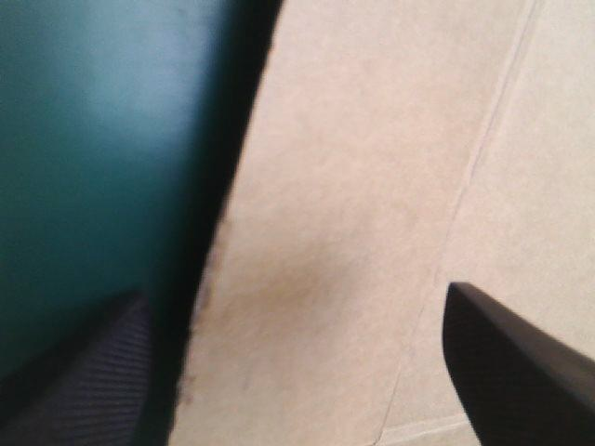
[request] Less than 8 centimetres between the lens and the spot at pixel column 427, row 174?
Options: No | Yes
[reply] No
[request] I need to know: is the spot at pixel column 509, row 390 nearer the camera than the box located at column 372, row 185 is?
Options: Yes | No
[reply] Yes
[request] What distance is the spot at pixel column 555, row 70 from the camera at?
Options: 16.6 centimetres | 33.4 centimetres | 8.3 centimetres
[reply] 16.6 centimetres
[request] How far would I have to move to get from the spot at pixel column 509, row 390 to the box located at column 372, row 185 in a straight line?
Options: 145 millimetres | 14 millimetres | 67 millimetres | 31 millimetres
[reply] 67 millimetres
